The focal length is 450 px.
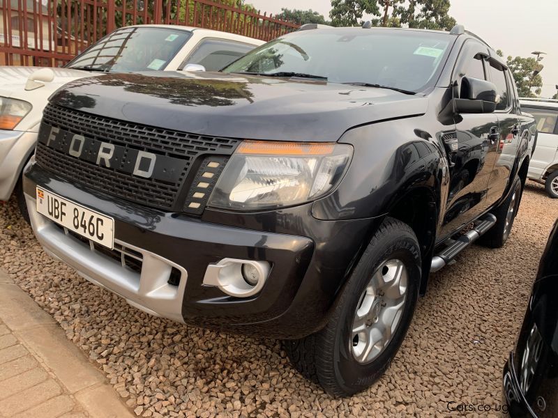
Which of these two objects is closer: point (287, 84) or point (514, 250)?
point (287, 84)

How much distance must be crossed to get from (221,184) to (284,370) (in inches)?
43.8

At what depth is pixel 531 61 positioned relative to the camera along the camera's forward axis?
3928 cm

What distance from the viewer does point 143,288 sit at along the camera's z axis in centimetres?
165

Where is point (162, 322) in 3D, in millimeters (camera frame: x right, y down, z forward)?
(-632, 617, 2475)

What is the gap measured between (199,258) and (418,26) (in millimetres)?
31384

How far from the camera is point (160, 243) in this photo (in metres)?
1.57

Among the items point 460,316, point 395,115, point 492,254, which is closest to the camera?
point 395,115

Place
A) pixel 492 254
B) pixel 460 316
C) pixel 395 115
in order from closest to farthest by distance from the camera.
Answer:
pixel 395 115 → pixel 460 316 → pixel 492 254

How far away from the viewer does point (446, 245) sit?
9.96 ft

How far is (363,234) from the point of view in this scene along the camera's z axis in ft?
5.33

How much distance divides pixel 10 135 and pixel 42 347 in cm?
155

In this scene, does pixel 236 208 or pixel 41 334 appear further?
pixel 41 334

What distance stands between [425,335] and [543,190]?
341 inches

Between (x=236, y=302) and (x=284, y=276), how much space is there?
20 centimetres

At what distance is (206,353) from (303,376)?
0.51 m

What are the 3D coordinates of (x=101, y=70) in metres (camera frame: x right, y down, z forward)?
(-1.59, -1.25, 4.07)

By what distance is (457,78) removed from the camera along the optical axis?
2.55 meters

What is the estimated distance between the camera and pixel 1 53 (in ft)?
21.5

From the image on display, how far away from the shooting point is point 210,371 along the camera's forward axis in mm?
2119

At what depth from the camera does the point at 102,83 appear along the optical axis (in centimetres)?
205

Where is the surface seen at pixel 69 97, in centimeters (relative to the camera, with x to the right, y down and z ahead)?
(-93, -49, 201)
